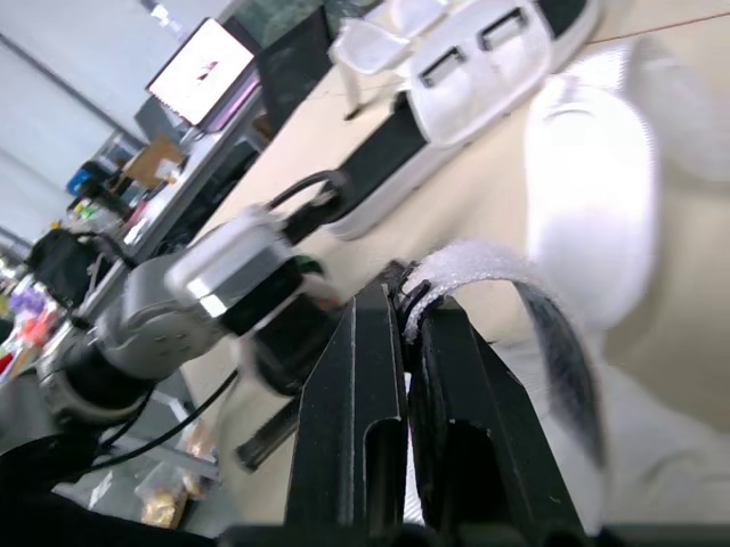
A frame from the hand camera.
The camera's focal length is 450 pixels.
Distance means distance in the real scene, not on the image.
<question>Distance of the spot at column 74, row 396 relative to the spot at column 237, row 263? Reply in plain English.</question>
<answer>The real-world distance between the spot at column 237, row 263 and the spot at column 74, row 396 is approximately 7.1in.</answer>
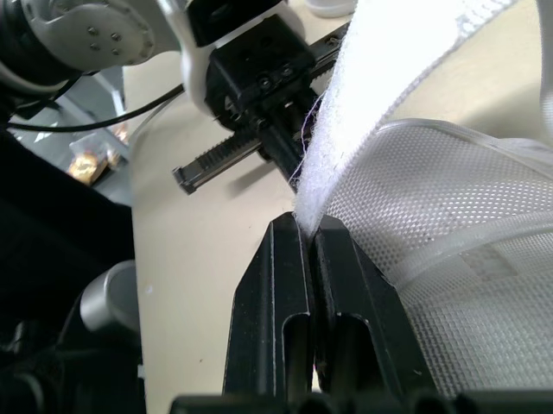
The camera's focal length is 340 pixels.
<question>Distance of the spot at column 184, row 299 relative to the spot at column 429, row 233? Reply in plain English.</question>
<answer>The real-world distance between the spot at column 429, row 233 and the spot at column 184, row 299 is approximately 5.4in.</answer>
